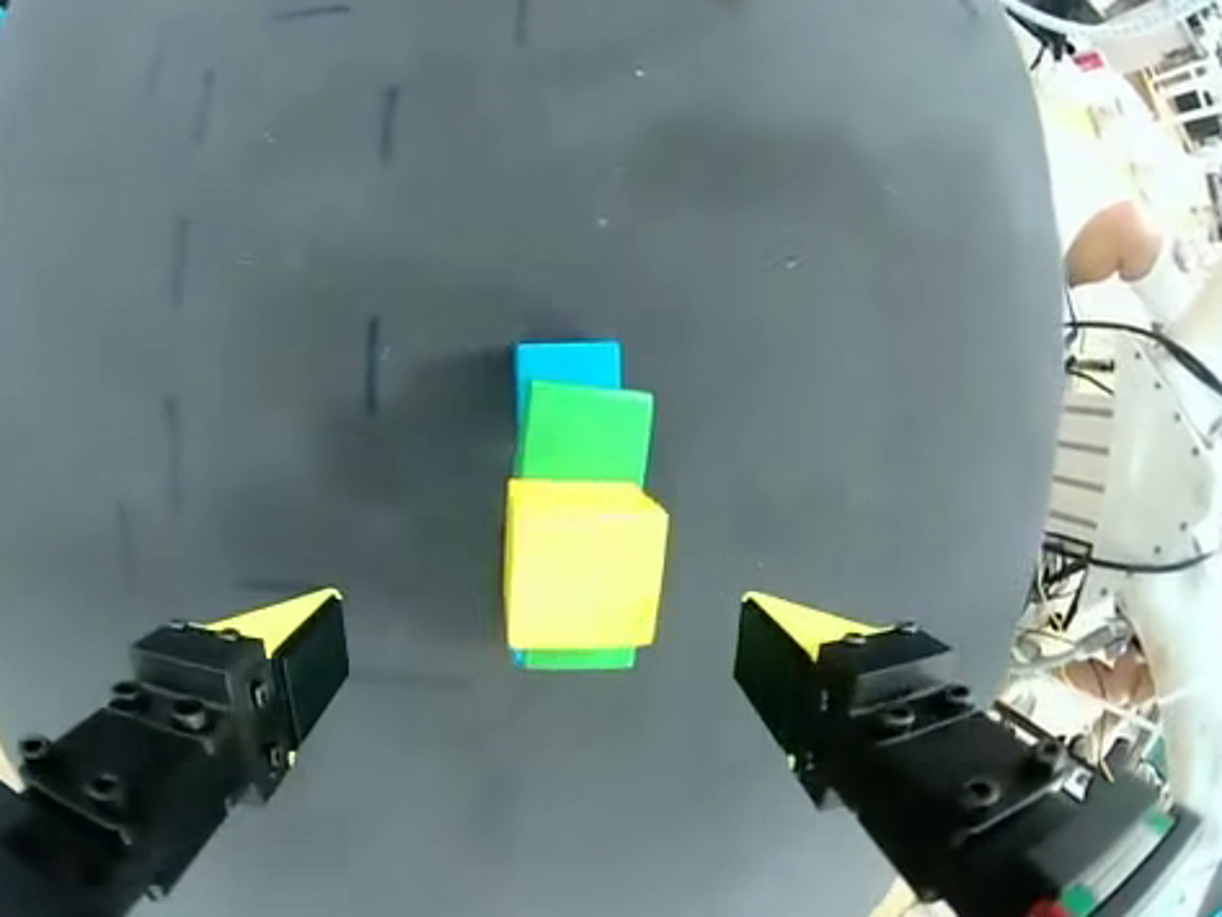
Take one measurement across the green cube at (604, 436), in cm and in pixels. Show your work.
Actual size ~ 3.1 cm
Opposite edges: (524, 428), (650, 441)
Size in pixels = sqrt((650 - 524)**2 + (441 - 428)**2) = 127 px
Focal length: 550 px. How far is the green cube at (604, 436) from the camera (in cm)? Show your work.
Depth = focal length * actual size / size in pixels = 550 * 3.1 / 127 = 13.4 cm
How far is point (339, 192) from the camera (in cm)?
17.8
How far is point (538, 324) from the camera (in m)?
0.188
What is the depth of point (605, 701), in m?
0.201
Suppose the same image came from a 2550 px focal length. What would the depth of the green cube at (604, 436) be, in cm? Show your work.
Depth = focal length * actual size / size in pixels = 2550 * 3.1 / 127 = 62.2 cm
